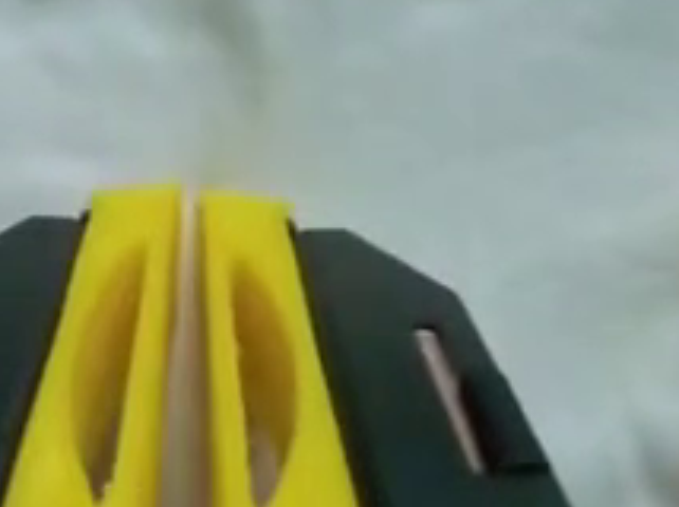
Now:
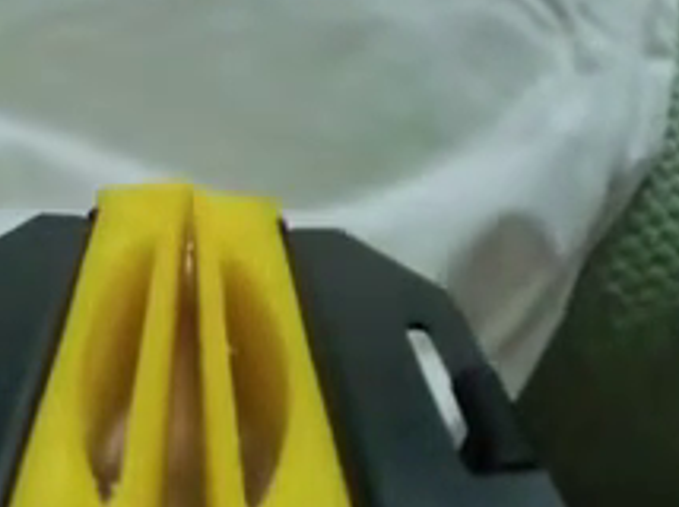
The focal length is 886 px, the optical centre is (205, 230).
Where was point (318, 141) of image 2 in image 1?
out of view
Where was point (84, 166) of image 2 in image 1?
out of view
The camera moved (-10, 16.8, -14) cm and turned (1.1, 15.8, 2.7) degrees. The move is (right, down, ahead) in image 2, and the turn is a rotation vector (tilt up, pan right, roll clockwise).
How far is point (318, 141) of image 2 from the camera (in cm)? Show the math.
In image 1: out of view, so can't triangulate
Estimated depth ≈ 27.6 cm
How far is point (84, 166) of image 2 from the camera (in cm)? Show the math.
In image 1: out of view, so can't triangulate
Estimated depth ≈ 27.4 cm
